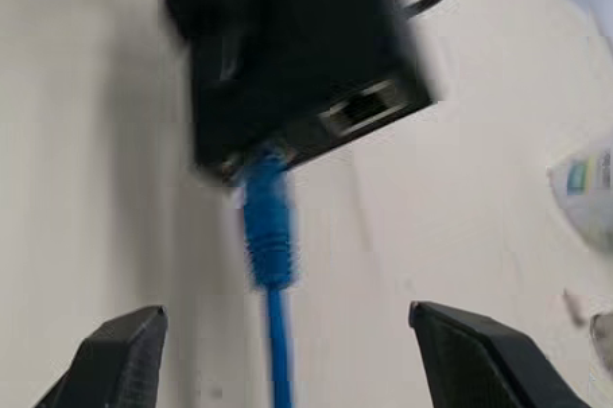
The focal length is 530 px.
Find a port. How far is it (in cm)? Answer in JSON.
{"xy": [380, 101], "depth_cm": 13.7}
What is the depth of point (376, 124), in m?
0.145
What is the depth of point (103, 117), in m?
0.209
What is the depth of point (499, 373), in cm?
7.0
